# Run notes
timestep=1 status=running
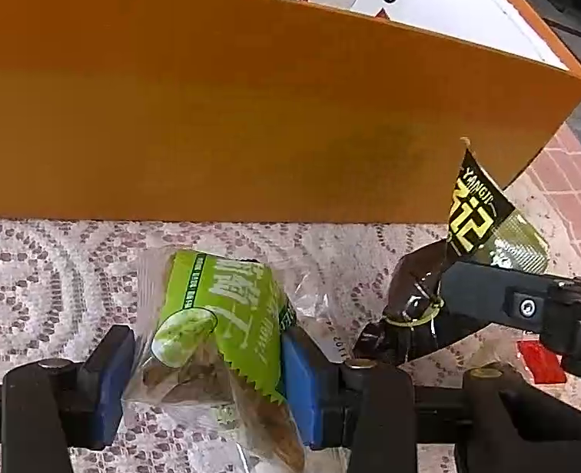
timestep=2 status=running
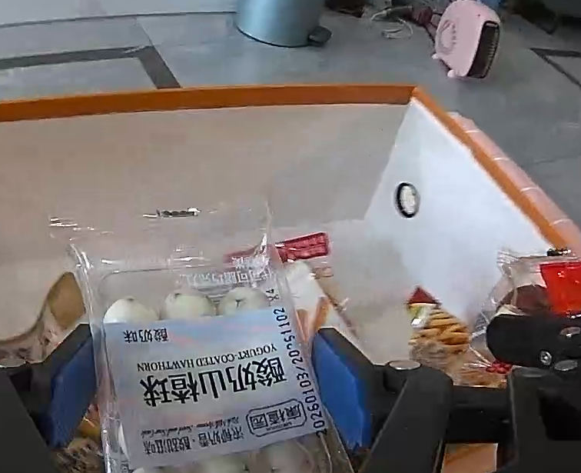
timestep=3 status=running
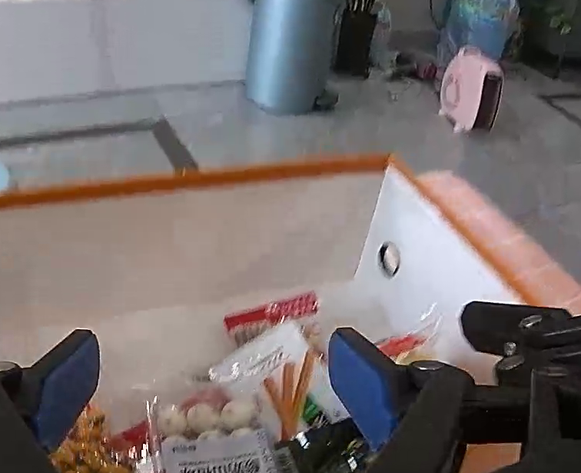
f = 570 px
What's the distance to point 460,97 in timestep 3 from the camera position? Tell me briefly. Approximately 67.6 inches.
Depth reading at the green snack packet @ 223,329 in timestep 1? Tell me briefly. It's roughly 5.2 inches from the lens.
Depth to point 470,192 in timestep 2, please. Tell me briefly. That's 12.7 inches.
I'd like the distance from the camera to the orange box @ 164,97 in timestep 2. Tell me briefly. 10.9 inches, roughly.
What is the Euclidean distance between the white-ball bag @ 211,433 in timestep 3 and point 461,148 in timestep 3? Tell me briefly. approx 59.3 inches
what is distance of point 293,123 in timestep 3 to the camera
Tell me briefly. Its depth is about 62.4 inches.
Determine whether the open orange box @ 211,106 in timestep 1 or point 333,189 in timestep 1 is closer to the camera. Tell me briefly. The open orange box @ 211,106 in timestep 1 is nearer.
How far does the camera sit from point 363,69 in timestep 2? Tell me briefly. Point 363,69 in timestep 2 sits about 61.3 inches away.
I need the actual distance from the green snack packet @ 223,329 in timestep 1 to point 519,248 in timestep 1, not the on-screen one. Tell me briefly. Roughly 4.5 inches in a straight line.
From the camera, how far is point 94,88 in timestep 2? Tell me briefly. About 47.6 inches from the camera.
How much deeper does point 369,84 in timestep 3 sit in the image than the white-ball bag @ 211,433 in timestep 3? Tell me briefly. Roughly 64.6 inches.
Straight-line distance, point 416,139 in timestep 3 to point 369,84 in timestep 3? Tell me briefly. My estimate is 15.0 inches.
